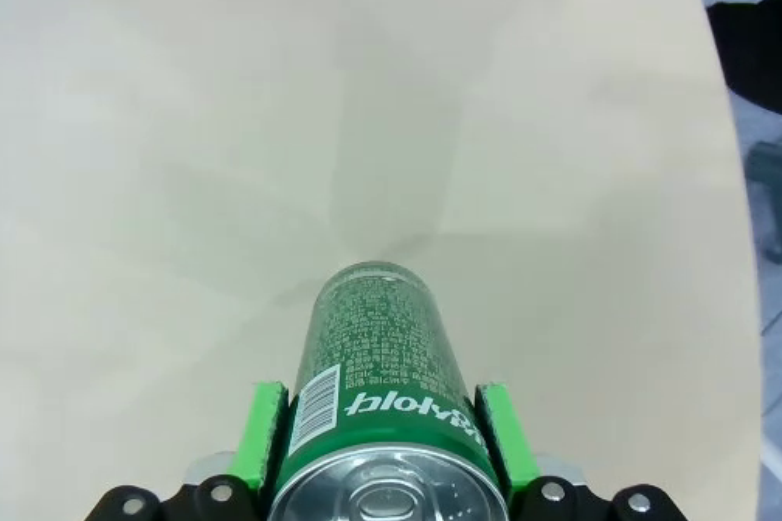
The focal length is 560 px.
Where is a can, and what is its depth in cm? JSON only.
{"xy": [390, 515], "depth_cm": 10.4}
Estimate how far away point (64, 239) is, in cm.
25.1
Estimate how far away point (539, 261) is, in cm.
27.0
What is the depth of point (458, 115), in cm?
24.5
